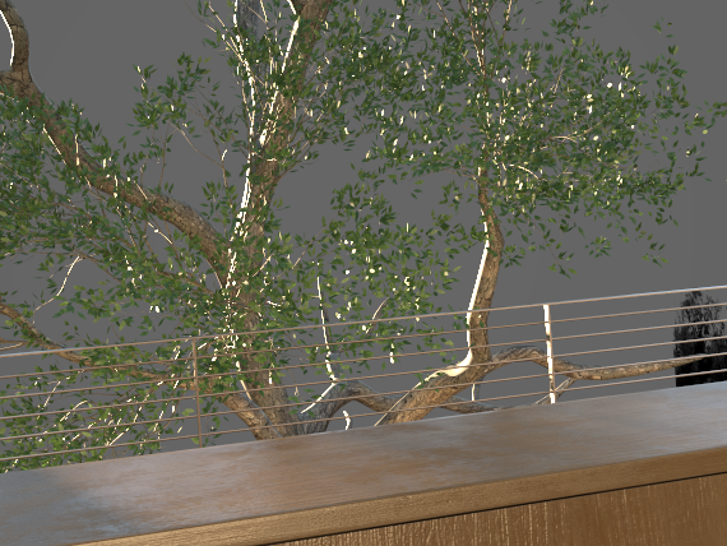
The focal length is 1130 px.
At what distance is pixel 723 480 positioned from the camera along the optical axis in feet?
3.00

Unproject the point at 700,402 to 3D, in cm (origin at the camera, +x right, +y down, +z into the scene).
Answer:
(34, 13, 113)

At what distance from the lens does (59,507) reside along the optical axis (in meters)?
0.92

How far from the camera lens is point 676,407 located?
1116 millimetres

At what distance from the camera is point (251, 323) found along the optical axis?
13.3 m

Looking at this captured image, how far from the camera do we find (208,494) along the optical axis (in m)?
0.91

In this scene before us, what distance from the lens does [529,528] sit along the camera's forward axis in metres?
0.87

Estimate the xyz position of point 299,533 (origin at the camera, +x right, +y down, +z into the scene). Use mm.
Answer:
(-45, 187, 832)

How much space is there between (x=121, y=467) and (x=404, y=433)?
10.3 inches

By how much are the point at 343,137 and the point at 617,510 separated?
8.31 meters

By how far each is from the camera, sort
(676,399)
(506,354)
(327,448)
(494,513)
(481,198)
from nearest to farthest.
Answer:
(494,513) → (327,448) → (676,399) → (481,198) → (506,354)

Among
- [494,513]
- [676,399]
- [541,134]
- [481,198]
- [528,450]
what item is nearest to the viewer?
[494,513]

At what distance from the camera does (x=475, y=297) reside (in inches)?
420

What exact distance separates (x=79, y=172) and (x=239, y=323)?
1.51m

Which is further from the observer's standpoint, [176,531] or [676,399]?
[676,399]

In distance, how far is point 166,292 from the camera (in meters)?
7.08

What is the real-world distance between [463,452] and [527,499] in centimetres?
12

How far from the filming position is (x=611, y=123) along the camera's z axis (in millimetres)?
7693

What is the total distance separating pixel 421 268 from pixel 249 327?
5.17 metres

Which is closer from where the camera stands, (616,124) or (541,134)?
(616,124)

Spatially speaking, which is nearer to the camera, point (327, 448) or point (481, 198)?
point (327, 448)

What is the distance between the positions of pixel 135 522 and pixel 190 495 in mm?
77

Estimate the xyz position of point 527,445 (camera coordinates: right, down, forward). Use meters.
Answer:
(0.14, 0.15, 0.99)
